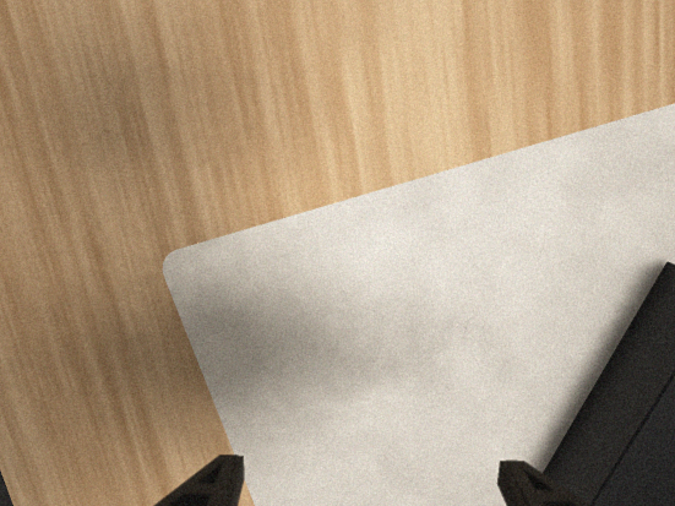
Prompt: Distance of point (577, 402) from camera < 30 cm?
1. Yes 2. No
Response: 1

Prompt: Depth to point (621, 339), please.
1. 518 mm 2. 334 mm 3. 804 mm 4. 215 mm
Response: 4

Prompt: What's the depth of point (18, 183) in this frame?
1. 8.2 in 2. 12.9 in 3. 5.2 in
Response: 1

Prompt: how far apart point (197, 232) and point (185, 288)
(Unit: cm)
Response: 2.7 cm

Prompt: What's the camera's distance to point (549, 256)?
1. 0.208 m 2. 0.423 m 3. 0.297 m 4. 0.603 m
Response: 1

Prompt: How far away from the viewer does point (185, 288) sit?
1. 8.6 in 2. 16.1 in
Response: 1

